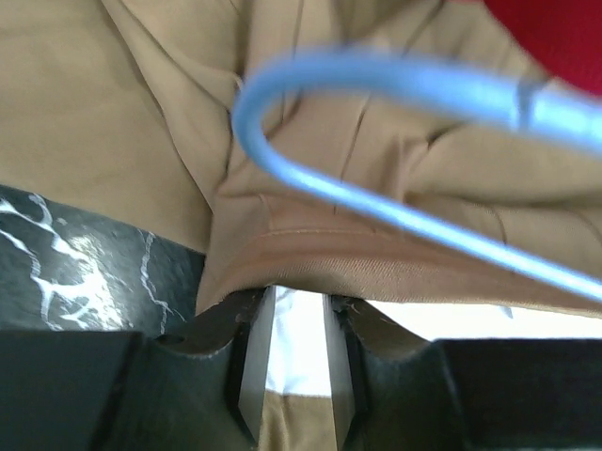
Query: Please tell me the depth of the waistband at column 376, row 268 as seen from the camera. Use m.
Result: Looks like 0.124 m.
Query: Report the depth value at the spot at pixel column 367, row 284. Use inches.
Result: The spot at pixel column 367, row 284 sits about 4.8 in away.
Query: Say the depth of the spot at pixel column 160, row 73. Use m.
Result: The depth is 0.156 m.
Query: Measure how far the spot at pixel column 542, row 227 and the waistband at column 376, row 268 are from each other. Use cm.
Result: The distance is about 13.1 cm.
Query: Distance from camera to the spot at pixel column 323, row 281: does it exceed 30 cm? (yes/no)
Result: no
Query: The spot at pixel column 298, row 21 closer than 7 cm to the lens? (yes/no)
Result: no
